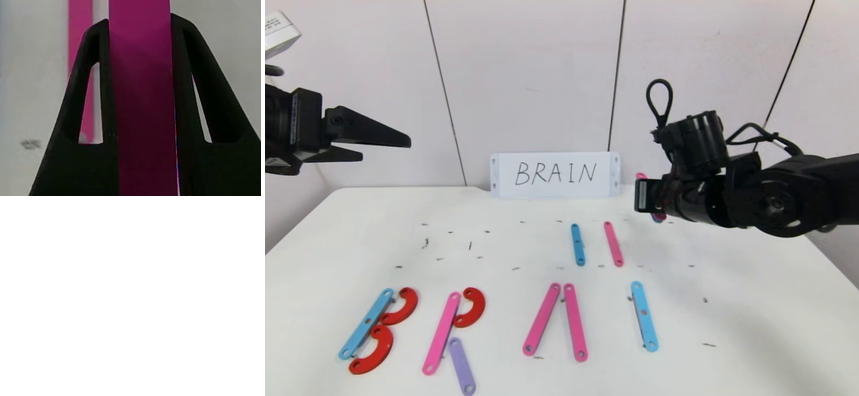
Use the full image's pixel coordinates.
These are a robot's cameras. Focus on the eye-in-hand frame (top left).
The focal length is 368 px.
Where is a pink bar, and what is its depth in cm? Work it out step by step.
Position in the image: (138, 7)
Edges: (109, 35), (171, 32)
Span in pixels = √((171 − 109)² + (35 − 32)²) = 62 px
True span ≈ 2.1 cm
Distance from the camera = focal length × true span / span in pixels = 368 × 2.1 / 62 = 12.5 cm
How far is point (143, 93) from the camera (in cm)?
12.0
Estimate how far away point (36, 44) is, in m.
0.282
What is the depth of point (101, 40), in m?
0.124
